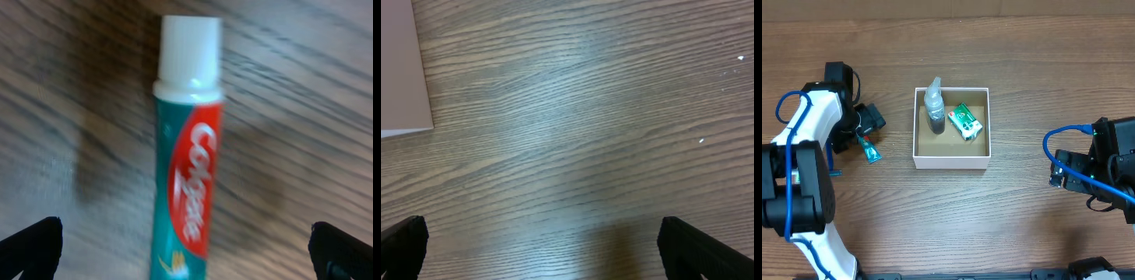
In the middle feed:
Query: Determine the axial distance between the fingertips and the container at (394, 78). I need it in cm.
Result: Around 19 centimeters to go.
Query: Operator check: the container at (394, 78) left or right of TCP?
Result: I'm going with left.
